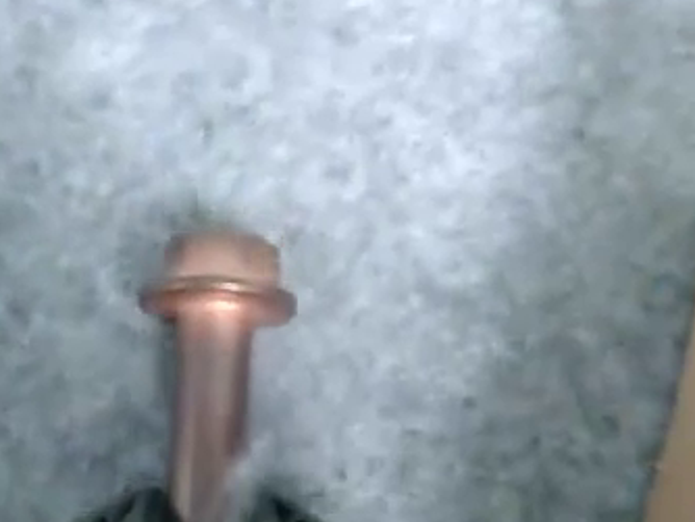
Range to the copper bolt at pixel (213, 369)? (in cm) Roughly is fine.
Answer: 11 centimeters
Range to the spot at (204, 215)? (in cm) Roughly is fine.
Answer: 13 centimeters
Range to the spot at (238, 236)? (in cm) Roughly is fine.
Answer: 11 centimeters
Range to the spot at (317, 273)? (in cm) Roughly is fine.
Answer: 13 centimeters
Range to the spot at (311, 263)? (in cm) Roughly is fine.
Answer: 13 centimeters
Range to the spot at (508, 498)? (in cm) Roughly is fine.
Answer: 12 centimeters
